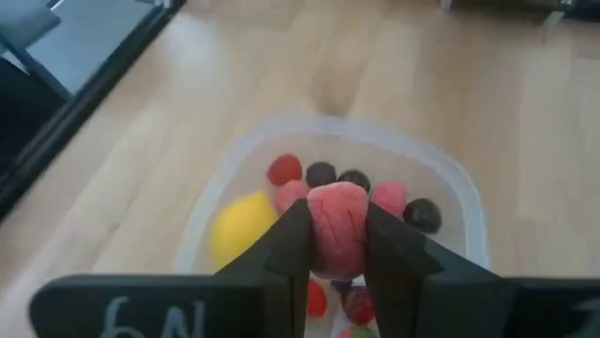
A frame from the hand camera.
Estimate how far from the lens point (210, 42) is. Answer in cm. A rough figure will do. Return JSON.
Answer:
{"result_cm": 34}
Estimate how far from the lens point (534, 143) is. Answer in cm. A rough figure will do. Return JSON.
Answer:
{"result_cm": 26}
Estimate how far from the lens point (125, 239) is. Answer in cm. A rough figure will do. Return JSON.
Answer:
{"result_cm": 23}
